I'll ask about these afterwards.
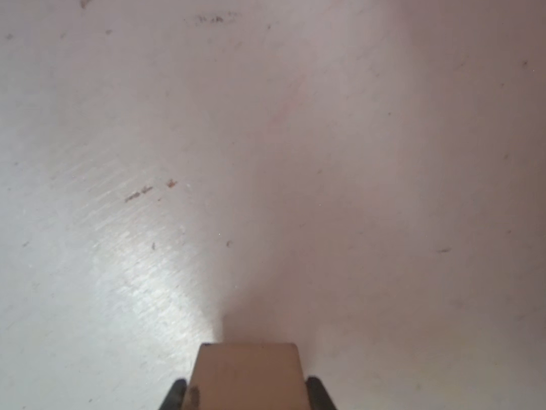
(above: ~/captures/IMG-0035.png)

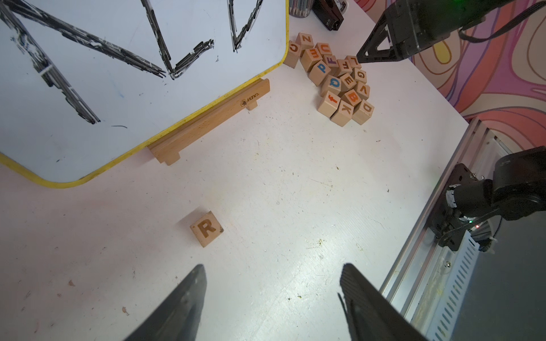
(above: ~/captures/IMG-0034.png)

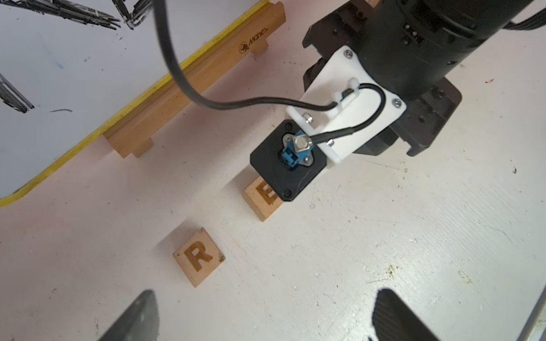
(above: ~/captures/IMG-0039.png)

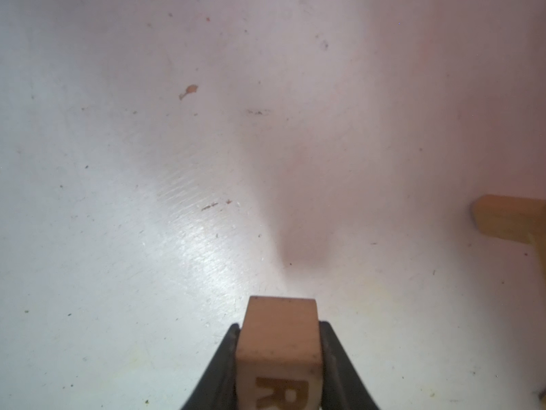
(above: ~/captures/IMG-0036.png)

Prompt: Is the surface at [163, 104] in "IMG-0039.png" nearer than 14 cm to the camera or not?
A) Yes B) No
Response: B) No

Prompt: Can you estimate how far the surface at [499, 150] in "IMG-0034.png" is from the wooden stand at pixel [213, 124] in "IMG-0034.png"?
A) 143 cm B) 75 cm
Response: B) 75 cm

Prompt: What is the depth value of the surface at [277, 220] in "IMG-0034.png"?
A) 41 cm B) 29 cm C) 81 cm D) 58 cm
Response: B) 29 cm

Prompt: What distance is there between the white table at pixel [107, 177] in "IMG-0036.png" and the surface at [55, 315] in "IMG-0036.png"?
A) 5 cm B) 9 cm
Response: B) 9 cm

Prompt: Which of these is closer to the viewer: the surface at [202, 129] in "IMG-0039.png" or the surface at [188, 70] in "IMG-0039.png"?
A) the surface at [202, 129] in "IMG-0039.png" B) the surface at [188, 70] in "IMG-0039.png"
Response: B) the surface at [188, 70] in "IMG-0039.png"

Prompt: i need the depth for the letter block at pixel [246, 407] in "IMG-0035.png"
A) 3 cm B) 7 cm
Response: B) 7 cm

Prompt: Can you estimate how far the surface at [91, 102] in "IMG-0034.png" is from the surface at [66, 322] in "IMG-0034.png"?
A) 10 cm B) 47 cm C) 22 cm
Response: C) 22 cm

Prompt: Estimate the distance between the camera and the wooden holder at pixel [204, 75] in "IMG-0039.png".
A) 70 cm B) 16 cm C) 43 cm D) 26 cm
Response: D) 26 cm

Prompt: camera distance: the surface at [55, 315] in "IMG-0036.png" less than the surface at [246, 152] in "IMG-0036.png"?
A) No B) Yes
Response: A) No

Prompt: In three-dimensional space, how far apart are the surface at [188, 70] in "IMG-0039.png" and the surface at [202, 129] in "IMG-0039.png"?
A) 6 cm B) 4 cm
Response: A) 6 cm

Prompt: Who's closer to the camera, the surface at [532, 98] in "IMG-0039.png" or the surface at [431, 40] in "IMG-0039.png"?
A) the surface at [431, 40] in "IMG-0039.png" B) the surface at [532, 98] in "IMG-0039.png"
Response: A) the surface at [431, 40] in "IMG-0039.png"

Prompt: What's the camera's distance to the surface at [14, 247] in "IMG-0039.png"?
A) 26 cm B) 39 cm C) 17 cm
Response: A) 26 cm

